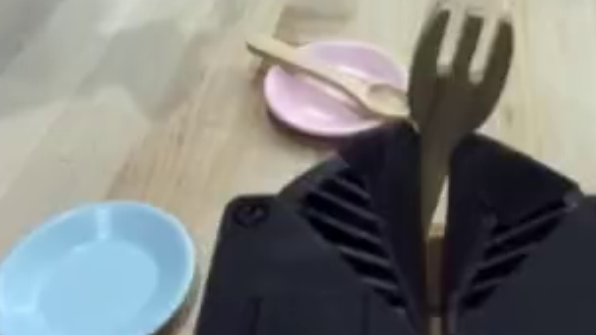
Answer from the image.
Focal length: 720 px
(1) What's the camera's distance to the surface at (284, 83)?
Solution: 40.3 cm
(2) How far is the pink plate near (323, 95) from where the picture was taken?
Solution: 39.8 cm
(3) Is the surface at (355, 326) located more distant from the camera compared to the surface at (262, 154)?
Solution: no
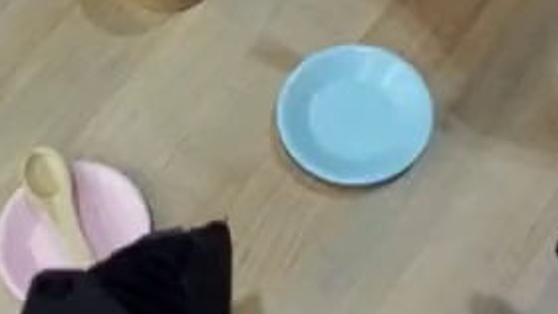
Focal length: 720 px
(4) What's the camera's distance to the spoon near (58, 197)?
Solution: 35.8 cm
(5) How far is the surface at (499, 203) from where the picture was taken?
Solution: 36.8 cm
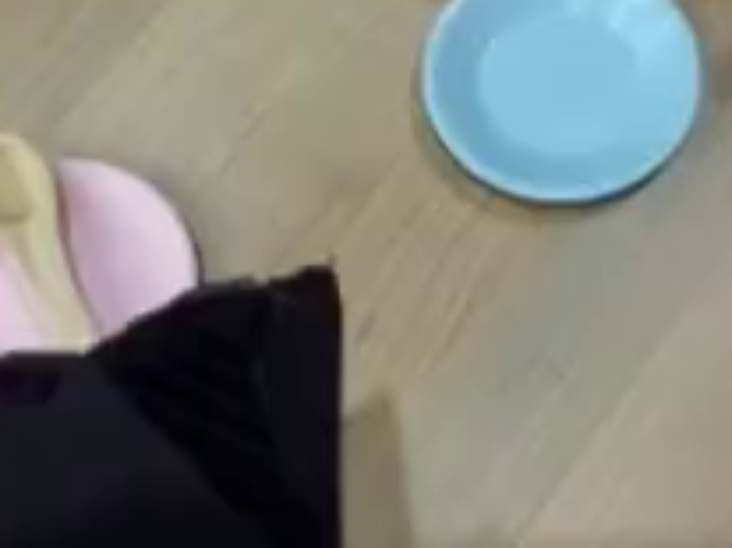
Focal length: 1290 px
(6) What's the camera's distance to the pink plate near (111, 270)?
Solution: 36.9 cm
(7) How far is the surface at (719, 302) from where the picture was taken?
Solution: 35.9 cm
